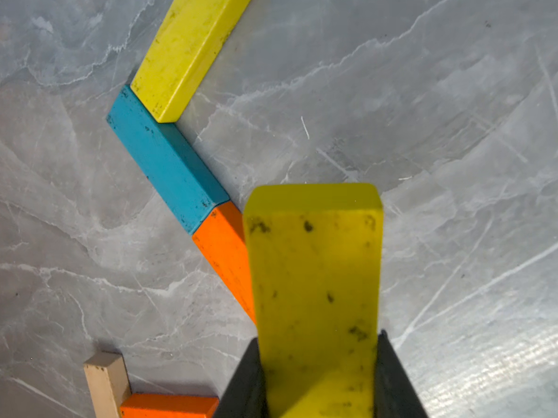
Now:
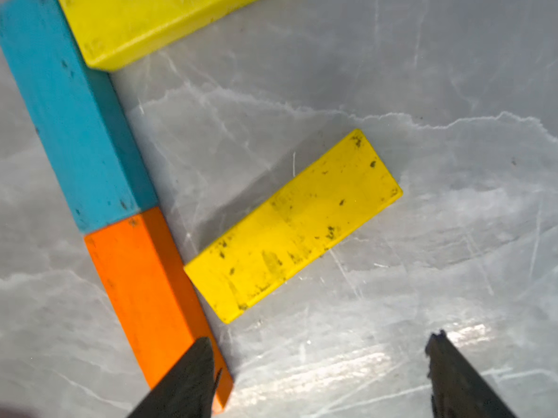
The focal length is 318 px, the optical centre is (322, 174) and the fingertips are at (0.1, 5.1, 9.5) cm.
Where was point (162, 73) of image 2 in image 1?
[202, 107]
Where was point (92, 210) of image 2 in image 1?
[189, 216]
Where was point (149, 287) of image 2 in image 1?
[238, 258]
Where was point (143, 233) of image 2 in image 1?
[222, 220]
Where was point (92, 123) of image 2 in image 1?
[171, 157]
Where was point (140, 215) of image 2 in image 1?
[216, 207]
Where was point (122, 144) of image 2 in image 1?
[193, 164]
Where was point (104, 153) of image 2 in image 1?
[183, 174]
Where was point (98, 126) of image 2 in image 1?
[175, 157]
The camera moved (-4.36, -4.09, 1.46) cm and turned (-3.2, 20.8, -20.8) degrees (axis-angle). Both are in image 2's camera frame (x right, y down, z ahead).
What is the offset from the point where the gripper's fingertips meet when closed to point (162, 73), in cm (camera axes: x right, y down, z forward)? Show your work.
Same point in image 1: (202, 107)
Lens distortion: small
With the camera's turn undone = (202, 107) rotated by (3.2, -20.8, 20.8) degrees = (88, -1)
Disparity in x = 88 - 162 = -74 px
Pixels from centre = 88 - 322 = -234 px
Depth = (focal length × move right - pixels from centre × move ahead) / disparity = (318 × (-4.36) - (-234) × 1.46) / (-74) = (-1386.48 - (-341.64)) / (-74) = -1044.84 / (-74) = 14.1 cm
Right of the camera ≈ -7.1 cm
Down from the camera ≈ -4.2 cm
From the fingertips = (right, down, depth) - fingertips = (-7.1, -4.2, 14.1) - (0.1, 5.1, 9.5) = (-7.2, -9.3, 4.6) cm
If I closed now, would that point be between the fingertips? no
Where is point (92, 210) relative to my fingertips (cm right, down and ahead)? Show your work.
Same point in image 1: (189, 216)
Lens distortion: small
With the camera's turn undone = (189, 216) rotated by (3.2, -20.8, 20.8) degrees = (18, 119)
Disparity in y = 119 - 210 = -91 px
Pixels from centre = 119 - 174 = -55 px
Depth = (focal length × move down - pixels from centre × move ahead) / disparity = (318 × (-4.09) - (-55) × 1.46) / (-91) = (-1300.62 - (-80.3)) / (-91) = -1220.32 / (-91) = 13.4 cm
Right of the camera = (x - centre x) × depth / focal length = (92 - 322) × 13.4 / 318 = -9.7 cm
Down from the camera = (y - centre y) × depth / focal length = (210 - 174) × 13.4 / 318 = 1.5 cm
From the fingertips = (right, down, depth) - fingertips = (-9.7, 1.5, 13.4) - (0.1, 5.1, 9.5) = (-9.8, -3.6, 3.9) cm
If I closed now, would that point be between the fingertips? no
